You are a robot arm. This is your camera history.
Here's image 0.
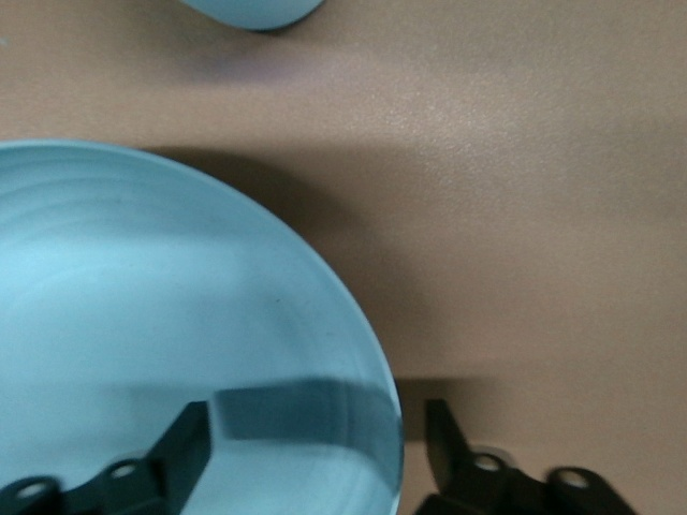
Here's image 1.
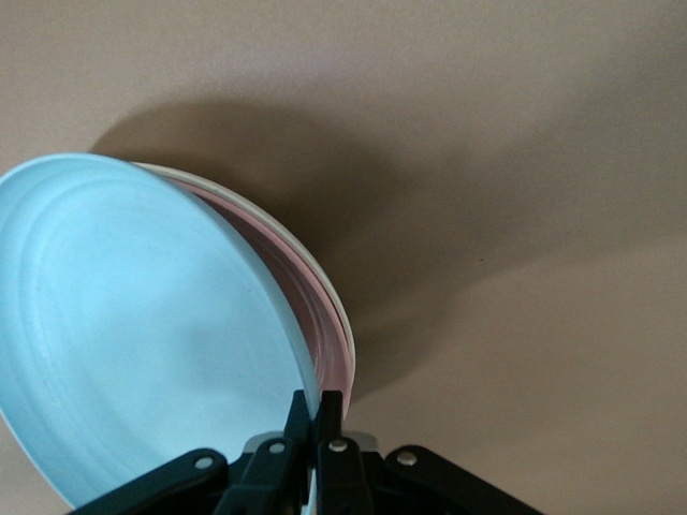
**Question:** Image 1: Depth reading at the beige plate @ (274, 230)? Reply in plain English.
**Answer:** The image puts the beige plate @ (274, 230) at a depth of 15.9 centimetres.

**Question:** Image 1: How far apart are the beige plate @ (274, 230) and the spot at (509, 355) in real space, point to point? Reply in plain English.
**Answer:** The direct distance between the beige plate @ (274, 230) and the spot at (509, 355) works out to 14.2 centimetres.

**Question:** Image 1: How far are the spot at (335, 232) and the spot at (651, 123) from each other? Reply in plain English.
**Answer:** The direct distance between the spot at (335, 232) and the spot at (651, 123) works out to 13.2 centimetres.

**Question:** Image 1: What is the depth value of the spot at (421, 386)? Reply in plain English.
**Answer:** In camera coordinates, the spot at (421, 386) has a depth of 24.0 centimetres.

